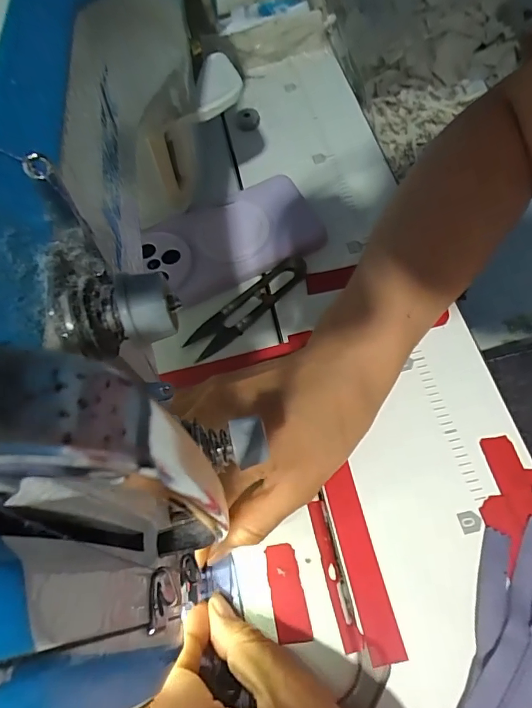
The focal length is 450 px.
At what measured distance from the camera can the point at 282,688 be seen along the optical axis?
7.43 inches

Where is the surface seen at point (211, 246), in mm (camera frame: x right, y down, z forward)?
(-40, -79, 327)

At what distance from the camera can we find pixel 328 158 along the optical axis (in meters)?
0.378

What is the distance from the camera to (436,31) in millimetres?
1663

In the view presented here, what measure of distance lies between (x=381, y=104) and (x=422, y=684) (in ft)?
2.915

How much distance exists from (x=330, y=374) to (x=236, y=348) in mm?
95

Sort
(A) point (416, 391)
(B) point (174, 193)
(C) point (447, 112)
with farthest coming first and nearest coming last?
(C) point (447, 112), (B) point (174, 193), (A) point (416, 391)

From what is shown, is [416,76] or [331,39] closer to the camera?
[331,39]

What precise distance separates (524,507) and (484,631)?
66 millimetres

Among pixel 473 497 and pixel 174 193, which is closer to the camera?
pixel 473 497

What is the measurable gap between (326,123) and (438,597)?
366mm

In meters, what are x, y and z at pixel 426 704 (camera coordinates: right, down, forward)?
(0.075, 0.163, 0.209)

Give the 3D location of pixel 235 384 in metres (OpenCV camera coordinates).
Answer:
(-0.015, 0.015, 0.219)

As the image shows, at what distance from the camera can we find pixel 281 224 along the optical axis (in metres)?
0.332

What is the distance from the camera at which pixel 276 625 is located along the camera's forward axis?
0.756 ft

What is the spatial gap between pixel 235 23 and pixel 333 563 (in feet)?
1.592

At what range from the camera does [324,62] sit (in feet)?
1.431

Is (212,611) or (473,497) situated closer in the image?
(212,611)

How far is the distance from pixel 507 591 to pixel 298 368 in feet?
0.497

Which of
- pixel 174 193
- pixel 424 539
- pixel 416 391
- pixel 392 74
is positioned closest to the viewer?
pixel 424 539

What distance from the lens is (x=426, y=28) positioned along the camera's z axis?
1701 mm

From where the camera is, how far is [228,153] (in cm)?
37.0

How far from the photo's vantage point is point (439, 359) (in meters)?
0.285
